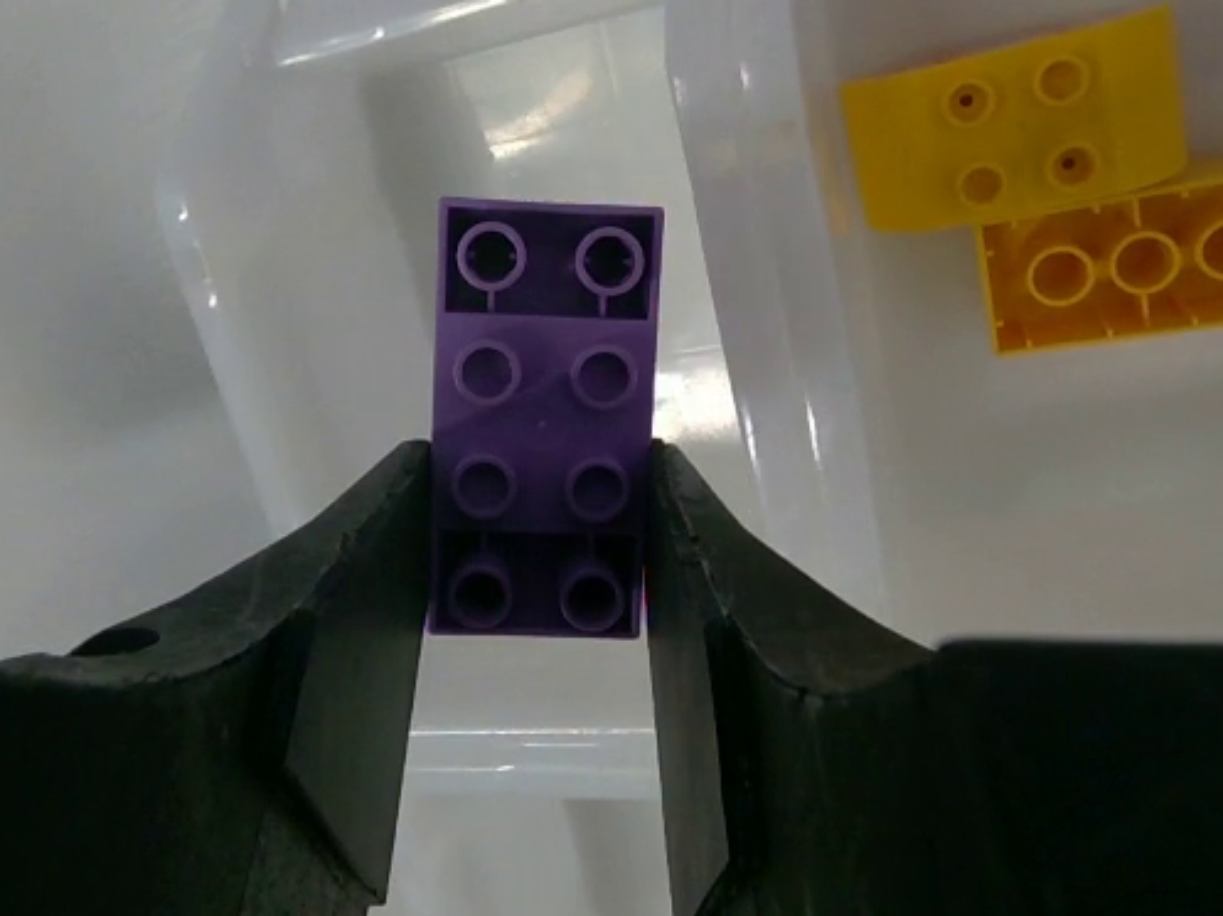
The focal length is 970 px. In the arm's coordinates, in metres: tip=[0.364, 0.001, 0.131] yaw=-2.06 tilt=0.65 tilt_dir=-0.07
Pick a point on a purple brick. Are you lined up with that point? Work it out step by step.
Purple brick: at (547, 412)
Where the gripper would land if it went straight down: (538, 466)
Offset right in the picture ≈ 0.003 m
Offset up in the picture ≈ 0.011 m
Picture right, in the arm's axes = (cos(yaw), sin(yaw)) = (cos(-2.06), sin(-2.06)) = (-0.470, -0.883)
Picture up, in the arm's axes = (-sin(yaw), cos(yaw)) = (0.883, -0.470)
Move = offset right · picture right + offset up · picture up = 0.003 · (-0.470, -0.883) + 0.011 · (0.883, -0.470) = (0.008, -0.008) m
Goal = tip + move = (0.364, 0.001) + (0.008, -0.008) = (0.372, -0.007) m
Distance to move = √(0.008² + (-0.008)²) = 0.011 m
Lined up (within 0.02 m)? 0.011 < 0.02, so yes
